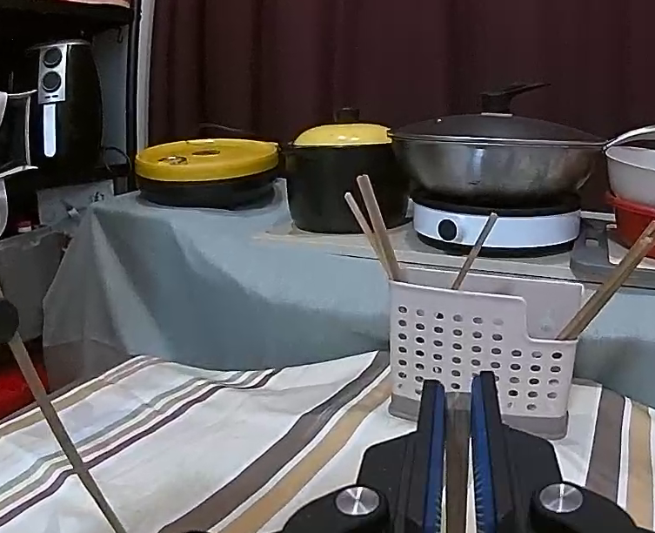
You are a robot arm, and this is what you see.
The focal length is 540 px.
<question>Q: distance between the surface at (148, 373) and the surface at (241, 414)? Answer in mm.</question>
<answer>Estimated: 174mm.</answer>
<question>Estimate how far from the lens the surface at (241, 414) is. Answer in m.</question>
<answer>Roughly 0.566m from the viewpoint.</answer>
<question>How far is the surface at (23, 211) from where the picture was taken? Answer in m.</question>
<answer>1.114m.</answer>
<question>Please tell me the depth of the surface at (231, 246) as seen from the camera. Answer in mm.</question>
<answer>Somewhere near 857mm.</answer>
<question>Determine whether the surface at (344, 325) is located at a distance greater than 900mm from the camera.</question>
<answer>No</answer>
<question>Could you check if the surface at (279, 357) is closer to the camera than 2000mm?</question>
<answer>Yes</answer>
